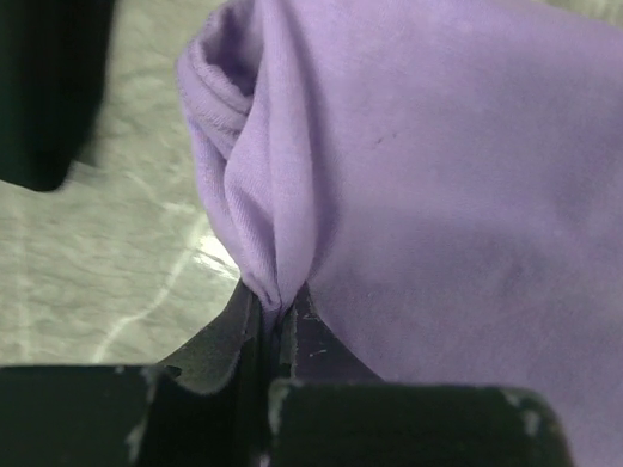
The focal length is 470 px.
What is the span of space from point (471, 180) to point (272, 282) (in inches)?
2.82

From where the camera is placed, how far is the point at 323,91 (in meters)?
0.14

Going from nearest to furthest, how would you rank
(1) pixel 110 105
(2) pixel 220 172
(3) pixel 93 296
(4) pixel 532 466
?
(4) pixel 532 466, (2) pixel 220 172, (1) pixel 110 105, (3) pixel 93 296

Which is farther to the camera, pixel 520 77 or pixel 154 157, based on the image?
pixel 154 157

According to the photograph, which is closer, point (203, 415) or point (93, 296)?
point (203, 415)

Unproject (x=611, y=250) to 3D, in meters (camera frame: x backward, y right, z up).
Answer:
(-0.148, 0.094, -0.005)

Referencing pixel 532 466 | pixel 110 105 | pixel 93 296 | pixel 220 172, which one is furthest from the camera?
pixel 93 296

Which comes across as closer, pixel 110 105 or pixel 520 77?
pixel 520 77

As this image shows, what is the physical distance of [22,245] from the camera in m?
0.21

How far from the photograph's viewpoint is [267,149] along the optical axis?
0.432ft

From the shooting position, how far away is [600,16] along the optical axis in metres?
0.14

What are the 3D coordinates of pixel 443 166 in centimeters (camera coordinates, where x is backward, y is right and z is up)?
(-14.8, 4.1, 2.1)

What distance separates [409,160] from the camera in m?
0.15

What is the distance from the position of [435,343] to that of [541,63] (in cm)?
9.3

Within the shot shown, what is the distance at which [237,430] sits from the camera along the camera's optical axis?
0.183 feet

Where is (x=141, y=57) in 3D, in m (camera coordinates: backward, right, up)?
(-0.177, -0.065, 0.068)

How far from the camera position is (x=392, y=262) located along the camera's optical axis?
0.506ft

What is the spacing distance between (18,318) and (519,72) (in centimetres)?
23.6

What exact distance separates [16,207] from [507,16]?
0.683 ft

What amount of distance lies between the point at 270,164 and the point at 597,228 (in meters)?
0.10

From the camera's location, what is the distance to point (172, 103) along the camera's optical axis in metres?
0.18

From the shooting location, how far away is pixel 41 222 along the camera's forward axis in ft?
0.67

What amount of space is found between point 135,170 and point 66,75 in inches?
1.67
